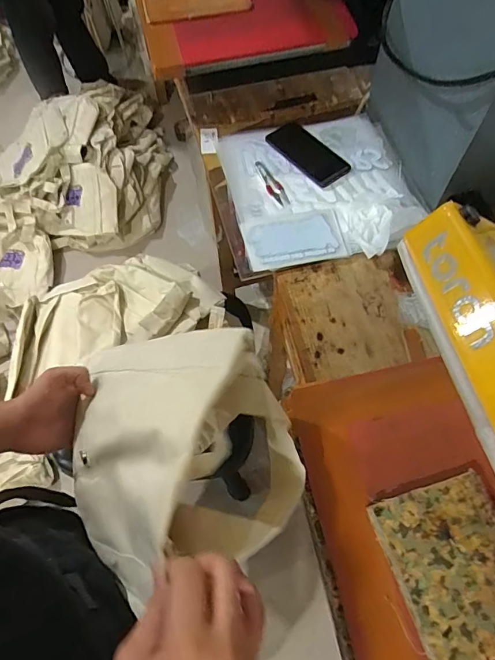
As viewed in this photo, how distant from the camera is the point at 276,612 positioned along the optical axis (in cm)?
121.0

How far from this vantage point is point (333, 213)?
751 mm

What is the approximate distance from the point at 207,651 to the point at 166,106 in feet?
6.90

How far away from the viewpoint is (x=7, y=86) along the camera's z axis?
2.05m

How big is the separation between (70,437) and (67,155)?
1.40 metres

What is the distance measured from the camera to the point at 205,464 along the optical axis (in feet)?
2.13

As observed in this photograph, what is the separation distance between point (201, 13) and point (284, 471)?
35.06 inches

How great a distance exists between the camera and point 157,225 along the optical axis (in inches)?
67.07

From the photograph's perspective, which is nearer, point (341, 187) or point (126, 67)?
point (341, 187)

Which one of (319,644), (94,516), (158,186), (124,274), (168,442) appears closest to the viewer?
(168,442)

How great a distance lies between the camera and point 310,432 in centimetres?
47.0

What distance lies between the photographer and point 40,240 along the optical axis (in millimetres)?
1616

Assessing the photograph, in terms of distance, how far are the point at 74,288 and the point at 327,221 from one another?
548 mm

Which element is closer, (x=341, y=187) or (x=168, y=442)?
(x=168, y=442)

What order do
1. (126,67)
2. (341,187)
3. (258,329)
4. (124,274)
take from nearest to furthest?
1. (341,187)
2. (124,274)
3. (258,329)
4. (126,67)

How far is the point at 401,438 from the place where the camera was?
459 millimetres

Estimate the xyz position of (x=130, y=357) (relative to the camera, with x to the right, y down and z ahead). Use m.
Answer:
(-0.122, 0.029, 0.464)

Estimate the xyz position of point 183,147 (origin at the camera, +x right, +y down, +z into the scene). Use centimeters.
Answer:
(-27.2, -78.0, 189.6)

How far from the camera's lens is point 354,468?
464mm

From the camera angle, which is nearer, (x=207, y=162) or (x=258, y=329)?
(x=207, y=162)

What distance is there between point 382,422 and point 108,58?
2318mm

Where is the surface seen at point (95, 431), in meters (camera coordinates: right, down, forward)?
(-0.149, 0.100, 0.436)

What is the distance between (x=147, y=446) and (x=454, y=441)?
0.30 metres
